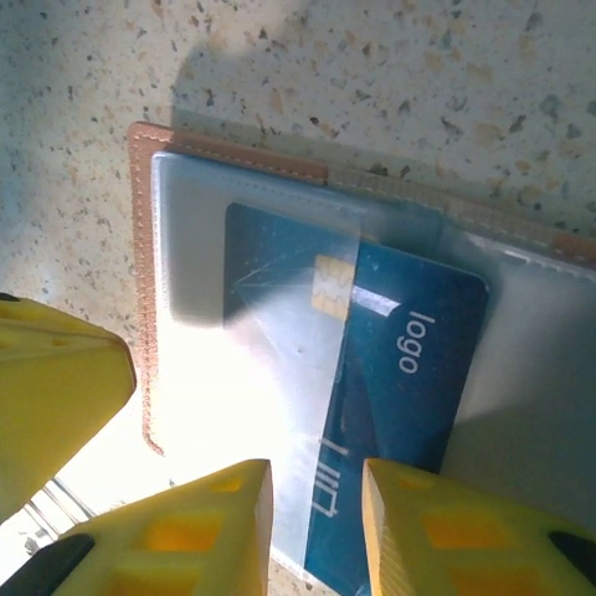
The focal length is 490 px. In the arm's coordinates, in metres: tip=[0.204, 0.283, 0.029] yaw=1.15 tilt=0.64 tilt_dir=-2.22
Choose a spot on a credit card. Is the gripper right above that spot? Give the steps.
Credit card: at (407, 360)
Spot straight below the gripper: (351, 452)
Offset right in the image ≈ 0.012 m
Offset up in the image ≈ 0.025 m
Image right, in the arm's axes = (cos(yaw), sin(yaw)) = (cos(1.15), sin(1.15)) = (0.408, 0.913)
Image up, in the arm's axes = (-sin(yaw), cos(yaw)) = (-0.913, 0.408)
Move = offset right × image right + offset up × image up = 0.012 × (0.408, 0.913) + 0.025 × (-0.913, 0.408) = (-0.018, 0.021) m
Target = tip + move = (0.204, 0.283) + (-0.018, 0.021) = (0.186, 0.304) m
Distance to move = √((-0.018)² + 0.021²) = 0.028 m
Lined up (within 0.02 m)? 0.028 ≥ 0.02, so no
